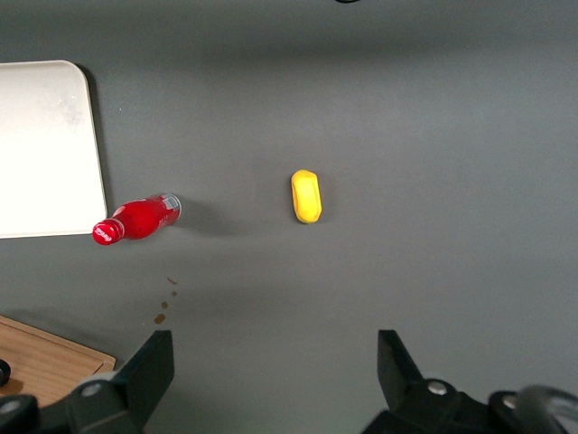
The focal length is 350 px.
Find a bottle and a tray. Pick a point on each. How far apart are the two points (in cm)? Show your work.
Bottle: pixel (138, 220), depth ≈ 43.2 cm
Tray: pixel (45, 149), depth ≈ 55.2 cm
Gap in the image plane ≈ 23.3 cm
Depth gap = 55.2 - 43.2 = 12.0 cm
Straight-line distance = sqrt(gap in the image plane^2 + depth gap^2) = sqrt(23.3^2 + 12.0^2) = 26.2 cm
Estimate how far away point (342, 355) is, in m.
0.62
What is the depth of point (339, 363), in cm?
61.9
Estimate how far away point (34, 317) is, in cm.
60.4
